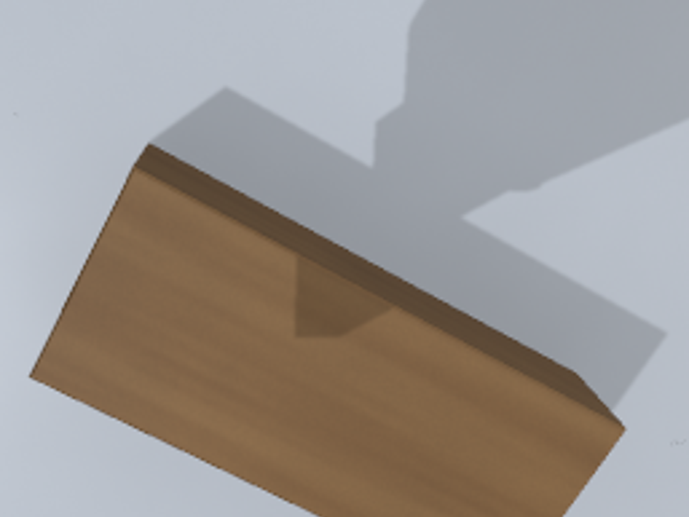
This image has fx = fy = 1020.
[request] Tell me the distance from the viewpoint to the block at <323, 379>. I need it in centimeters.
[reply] ~18.2cm
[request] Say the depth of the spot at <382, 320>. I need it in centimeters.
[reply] ~18.1cm
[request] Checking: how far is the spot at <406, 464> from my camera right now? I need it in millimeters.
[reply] ~188mm
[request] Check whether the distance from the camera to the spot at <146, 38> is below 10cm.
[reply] Nope
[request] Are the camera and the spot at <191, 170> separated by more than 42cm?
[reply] Nope
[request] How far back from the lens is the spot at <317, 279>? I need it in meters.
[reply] ~0.178m
